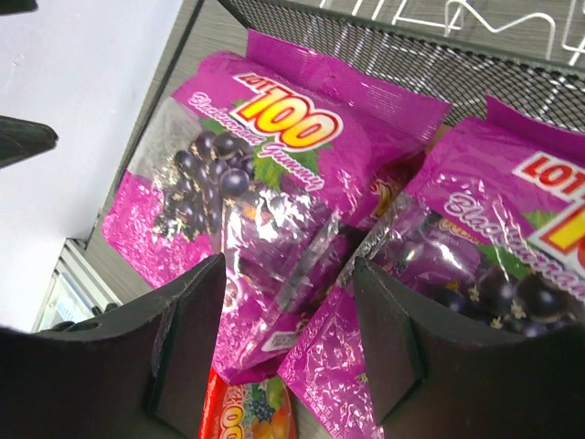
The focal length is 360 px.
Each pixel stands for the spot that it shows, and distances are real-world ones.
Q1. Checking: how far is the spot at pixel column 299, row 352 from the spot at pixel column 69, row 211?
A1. That's roughly 708 mm.

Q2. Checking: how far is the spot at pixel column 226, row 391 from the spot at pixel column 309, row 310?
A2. That's roughly 204 mm.

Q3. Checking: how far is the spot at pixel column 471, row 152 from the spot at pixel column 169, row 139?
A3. That's roughly 148 mm.

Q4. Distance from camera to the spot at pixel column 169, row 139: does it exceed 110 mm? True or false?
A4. True

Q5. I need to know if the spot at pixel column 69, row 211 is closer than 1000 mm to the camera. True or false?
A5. True

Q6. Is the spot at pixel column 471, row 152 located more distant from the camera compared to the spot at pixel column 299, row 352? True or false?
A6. False

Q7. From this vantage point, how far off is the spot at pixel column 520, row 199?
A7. Depth: 125 mm.

